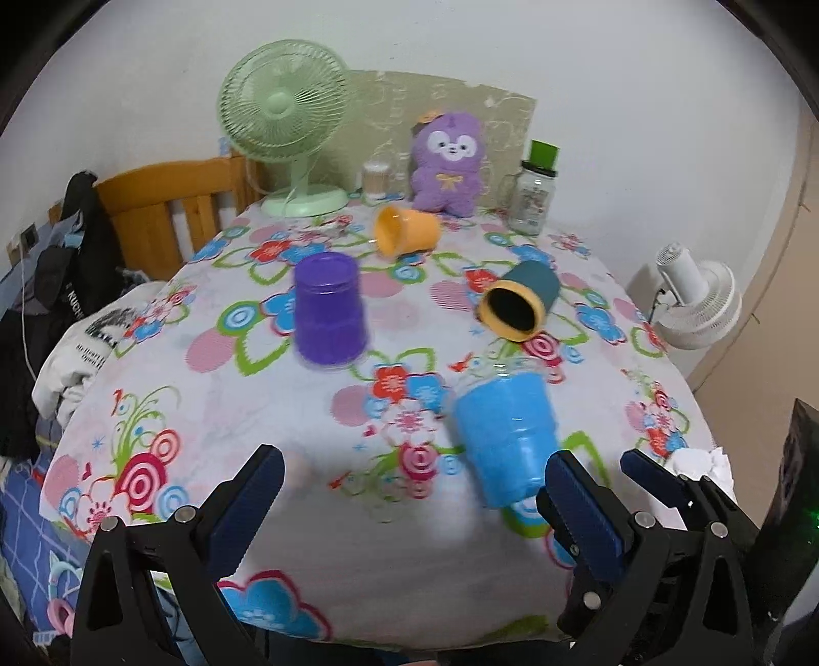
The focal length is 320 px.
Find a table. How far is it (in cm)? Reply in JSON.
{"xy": [255, 410], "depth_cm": 22.3}
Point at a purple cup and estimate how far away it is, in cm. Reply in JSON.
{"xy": [327, 307], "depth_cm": 22.5}
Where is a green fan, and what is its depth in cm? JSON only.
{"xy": [287, 122], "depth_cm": 34.8}
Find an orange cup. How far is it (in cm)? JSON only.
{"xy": [404, 230], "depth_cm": 36.8}
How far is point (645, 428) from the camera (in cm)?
24.9
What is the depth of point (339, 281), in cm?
21.8
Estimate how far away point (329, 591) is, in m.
0.141
